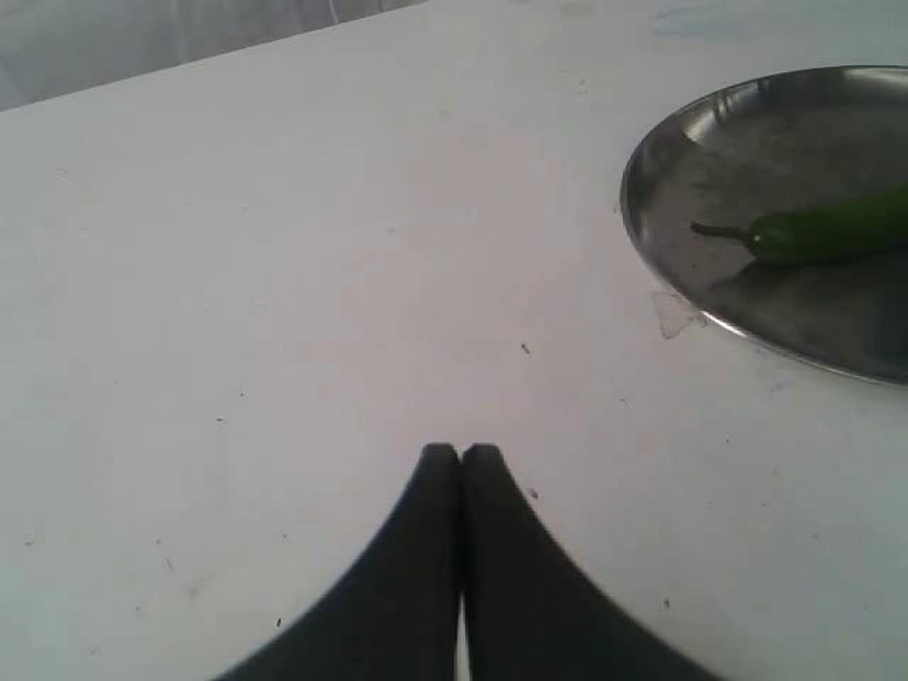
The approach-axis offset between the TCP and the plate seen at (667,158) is 29.3 centimeters.
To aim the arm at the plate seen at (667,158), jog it 11.7 centimeters to the right and 1.4 centimeters up.
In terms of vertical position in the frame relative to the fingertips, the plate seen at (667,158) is further up.
